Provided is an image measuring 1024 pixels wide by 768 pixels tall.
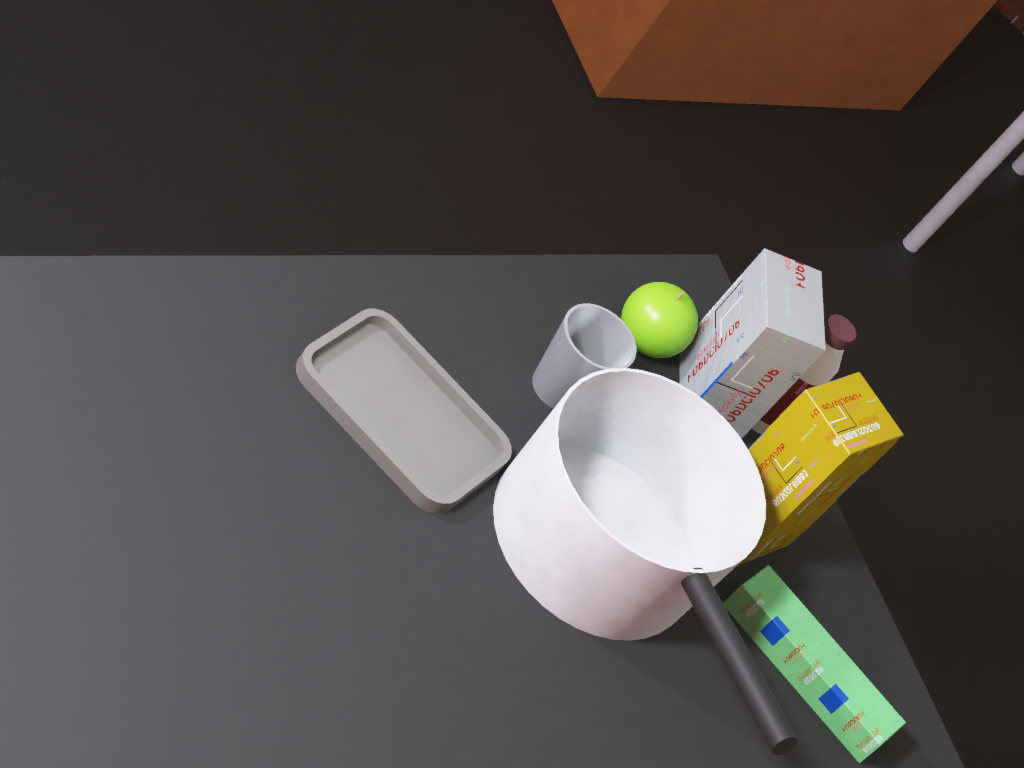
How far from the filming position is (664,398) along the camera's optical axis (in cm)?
208.1

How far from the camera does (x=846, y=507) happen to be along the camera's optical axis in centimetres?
338.8

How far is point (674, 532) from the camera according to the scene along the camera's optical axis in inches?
83.66

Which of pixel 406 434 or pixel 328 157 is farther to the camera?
pixel 328 157

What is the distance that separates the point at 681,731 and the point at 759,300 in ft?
1.295

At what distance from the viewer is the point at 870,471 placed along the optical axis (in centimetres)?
345.6

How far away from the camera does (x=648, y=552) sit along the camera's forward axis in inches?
82.52

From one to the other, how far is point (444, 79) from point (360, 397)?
154.0 cm

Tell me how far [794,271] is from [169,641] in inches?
27.04

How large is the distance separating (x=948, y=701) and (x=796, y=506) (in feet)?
4.171

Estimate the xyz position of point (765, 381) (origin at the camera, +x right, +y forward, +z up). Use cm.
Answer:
(22.5, 216.6, 0.2)

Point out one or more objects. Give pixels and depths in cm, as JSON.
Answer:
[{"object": "box", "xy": [817, 455], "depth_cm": 204.7}]

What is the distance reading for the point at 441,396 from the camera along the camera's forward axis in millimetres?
2089

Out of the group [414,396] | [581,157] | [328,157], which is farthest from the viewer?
[581,157]

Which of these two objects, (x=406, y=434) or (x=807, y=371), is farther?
(x=807, y=371)

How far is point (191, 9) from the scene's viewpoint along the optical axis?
334.9cm

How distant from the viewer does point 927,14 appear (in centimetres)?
378.9

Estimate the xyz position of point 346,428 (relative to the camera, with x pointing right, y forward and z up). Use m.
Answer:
(-0.137, 2.017, -0.037)
